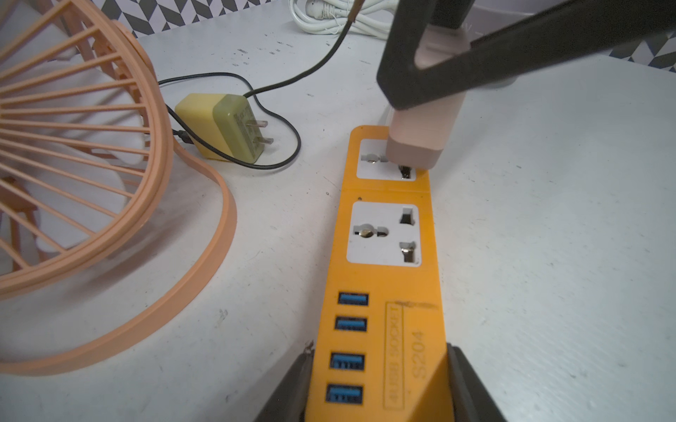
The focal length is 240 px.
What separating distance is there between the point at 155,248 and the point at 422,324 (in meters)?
0.172

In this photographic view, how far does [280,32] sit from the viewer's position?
1.277 feet

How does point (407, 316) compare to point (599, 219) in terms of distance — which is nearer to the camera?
point (407, 316)

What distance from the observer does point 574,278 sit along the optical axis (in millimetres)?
138

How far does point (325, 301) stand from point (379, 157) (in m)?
0.087

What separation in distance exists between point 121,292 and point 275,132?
0.522ft

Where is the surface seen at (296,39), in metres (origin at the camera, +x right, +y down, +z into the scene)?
(-0.074, -0.258, 0.370)

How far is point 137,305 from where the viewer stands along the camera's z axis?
13.8cm

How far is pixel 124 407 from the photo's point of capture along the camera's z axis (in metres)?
0.110

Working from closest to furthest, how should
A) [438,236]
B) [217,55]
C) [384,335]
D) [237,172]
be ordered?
1. [384,335]
2. [438,236]
3. [237,172]
4. [217,55]

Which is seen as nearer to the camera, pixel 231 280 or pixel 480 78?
pixel 480 78

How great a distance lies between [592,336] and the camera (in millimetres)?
120

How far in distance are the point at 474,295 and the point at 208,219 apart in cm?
17.9

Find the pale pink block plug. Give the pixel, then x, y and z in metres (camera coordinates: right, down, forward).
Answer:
(416, 143), at (0.034, -0.032, 0.111)

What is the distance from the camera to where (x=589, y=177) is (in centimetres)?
18.5

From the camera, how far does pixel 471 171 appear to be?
7.46 inches

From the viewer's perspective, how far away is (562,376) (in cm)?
11.1

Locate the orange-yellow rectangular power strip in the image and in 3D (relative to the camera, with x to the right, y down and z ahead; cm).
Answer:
[420, 328], at (3.0, 4.3, 9.5)

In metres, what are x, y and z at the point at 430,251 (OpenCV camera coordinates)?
(0.041, 0.016, 0.112)
